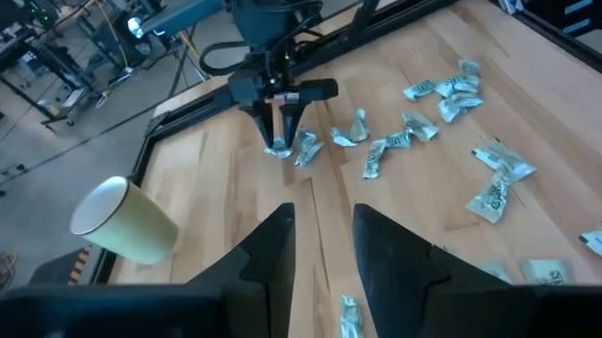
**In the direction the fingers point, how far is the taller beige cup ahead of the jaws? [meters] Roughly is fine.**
Something like 0.27 meters.

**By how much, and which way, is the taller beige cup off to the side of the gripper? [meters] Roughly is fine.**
0.24 meters left or so.

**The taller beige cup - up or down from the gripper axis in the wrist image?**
I'd say down.

